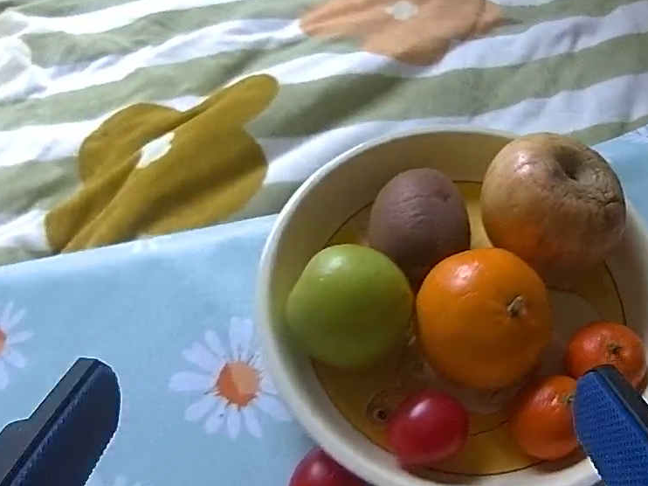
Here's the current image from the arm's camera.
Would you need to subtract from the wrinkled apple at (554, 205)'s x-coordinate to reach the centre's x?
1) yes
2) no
1
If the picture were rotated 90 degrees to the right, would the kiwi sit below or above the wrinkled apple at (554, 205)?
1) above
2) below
1
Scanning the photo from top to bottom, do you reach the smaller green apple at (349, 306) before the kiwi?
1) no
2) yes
1
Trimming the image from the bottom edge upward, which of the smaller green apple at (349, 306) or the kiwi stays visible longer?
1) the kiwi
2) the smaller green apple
1
